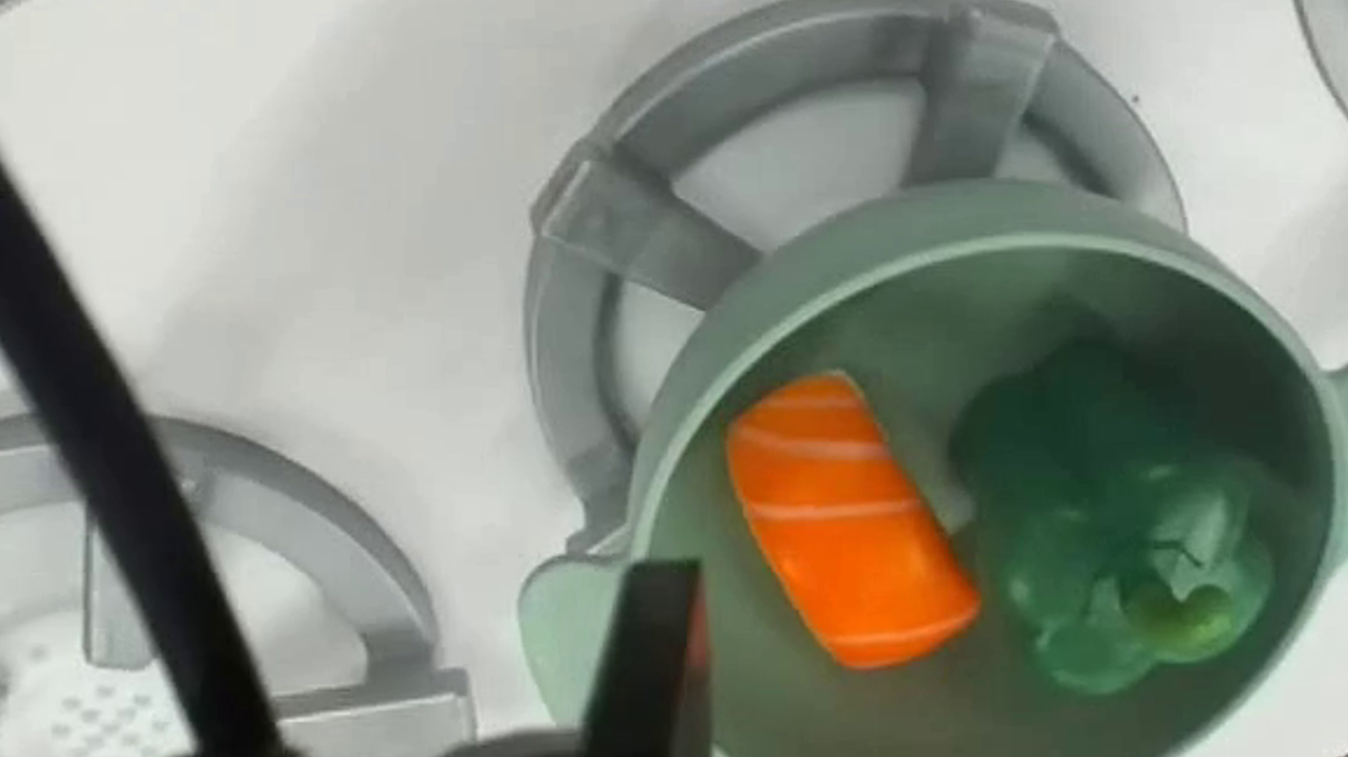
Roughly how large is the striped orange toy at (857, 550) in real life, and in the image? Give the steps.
True size ≈ 5.3 cm
Opposite edges: (764, 397), (922, 657)
Size in pixels = sqrt((922 - 764)^2 + (657 - 397)^2) = 304 px
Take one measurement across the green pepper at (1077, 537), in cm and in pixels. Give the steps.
True size ≈ 4.6 cm
Opposite edges: (986, 595), (1223, 446)
Size in pixels = sqrt((1223 - 986)^2 + (595 - 446)^2) = 280 px
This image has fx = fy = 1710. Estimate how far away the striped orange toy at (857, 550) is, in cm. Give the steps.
Depth = focal length * true size / size in pixels = 1710 * 5.3 / 304 = 29.8 cm
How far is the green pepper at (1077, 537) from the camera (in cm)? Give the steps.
Depth = focal length * true size / size in pixels = 1710 * 4.6 / 280 = 28.1 cm
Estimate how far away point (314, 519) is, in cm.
32.4
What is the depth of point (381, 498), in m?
0.336
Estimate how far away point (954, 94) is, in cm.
29.3
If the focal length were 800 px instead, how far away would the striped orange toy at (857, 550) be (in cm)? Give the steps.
Depth = focal length * true size / size in pixels = 800 * 5.3 / 304 = 13.9 cm
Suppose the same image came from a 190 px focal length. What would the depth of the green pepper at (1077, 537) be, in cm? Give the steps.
Depth = focal length * true size / size in pixels = 190 * 4.6 / 280 = 3.1 cm
